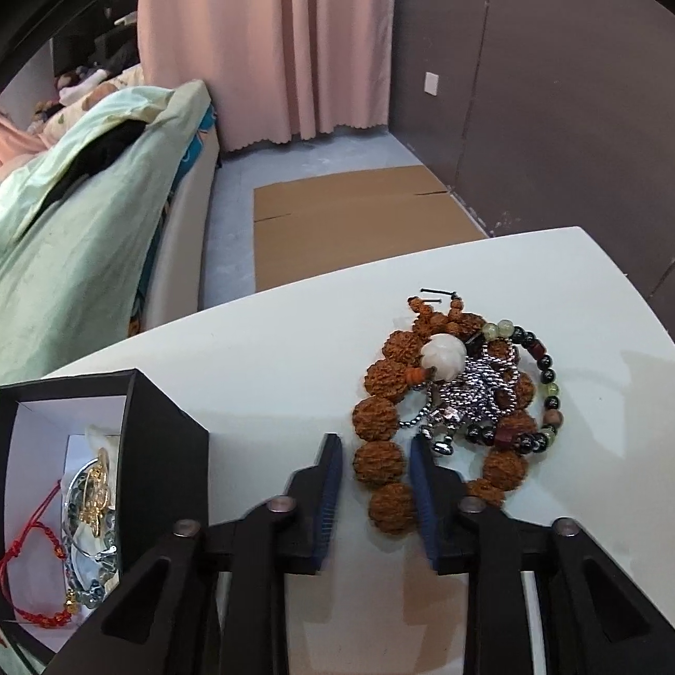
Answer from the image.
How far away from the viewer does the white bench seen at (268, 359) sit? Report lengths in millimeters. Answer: 147 mm
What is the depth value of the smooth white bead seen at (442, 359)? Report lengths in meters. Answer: 0.121 m
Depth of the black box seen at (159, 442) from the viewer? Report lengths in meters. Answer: 0.084 m
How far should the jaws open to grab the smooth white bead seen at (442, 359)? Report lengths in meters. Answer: 0.018 m
